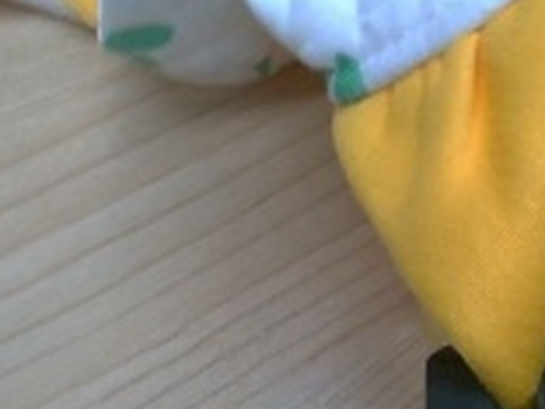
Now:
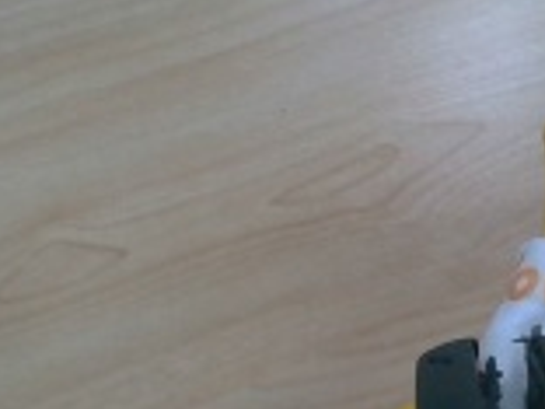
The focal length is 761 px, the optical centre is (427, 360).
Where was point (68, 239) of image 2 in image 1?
out of view
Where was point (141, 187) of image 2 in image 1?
out of view
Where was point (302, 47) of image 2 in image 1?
out of view
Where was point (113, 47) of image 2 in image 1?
out of view
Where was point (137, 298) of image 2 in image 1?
out of view
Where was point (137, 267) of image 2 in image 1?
out of view
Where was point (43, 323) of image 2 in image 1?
out of view
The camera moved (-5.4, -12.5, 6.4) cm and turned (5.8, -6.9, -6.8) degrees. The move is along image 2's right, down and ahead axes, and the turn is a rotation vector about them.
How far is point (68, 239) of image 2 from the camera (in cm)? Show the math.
Same point in image 1: out of view, so can't triangulate
Depth ≈ 18.4 cm
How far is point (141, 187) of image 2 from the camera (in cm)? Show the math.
Same point in image 1: out of view, so can't triangulate
Depth ≈ 19.4 cm
